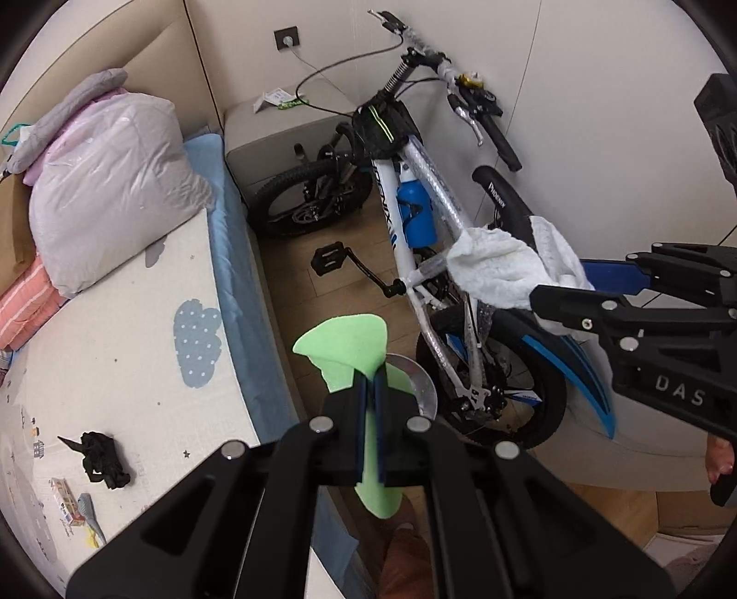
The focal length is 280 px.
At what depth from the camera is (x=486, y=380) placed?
0.533 metres

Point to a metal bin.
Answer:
(422, 385)

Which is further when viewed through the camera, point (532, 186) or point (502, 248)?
point (532, 186)

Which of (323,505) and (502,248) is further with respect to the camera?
(323,505)

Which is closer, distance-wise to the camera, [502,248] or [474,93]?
[502,248]

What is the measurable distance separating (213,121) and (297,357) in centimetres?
85.8

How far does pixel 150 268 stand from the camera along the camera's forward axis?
45.9 cm

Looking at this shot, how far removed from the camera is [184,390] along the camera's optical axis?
35.4cm

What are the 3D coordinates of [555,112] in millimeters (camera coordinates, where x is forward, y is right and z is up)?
(297, 288, 290)

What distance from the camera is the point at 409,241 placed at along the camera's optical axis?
1.977 feet

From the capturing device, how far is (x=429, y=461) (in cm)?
6.5

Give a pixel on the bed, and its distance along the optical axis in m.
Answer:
(152, 332), 0.397 m

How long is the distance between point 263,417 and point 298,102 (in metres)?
0.909

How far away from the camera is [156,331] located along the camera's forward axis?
39.8 cm

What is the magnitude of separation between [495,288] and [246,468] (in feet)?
0.433

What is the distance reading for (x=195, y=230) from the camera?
493 millimetres

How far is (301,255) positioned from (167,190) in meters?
0.624

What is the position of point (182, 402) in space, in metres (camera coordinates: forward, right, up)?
(0.346, -0.290, -0.160)

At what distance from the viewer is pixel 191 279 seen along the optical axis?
1.441 feet
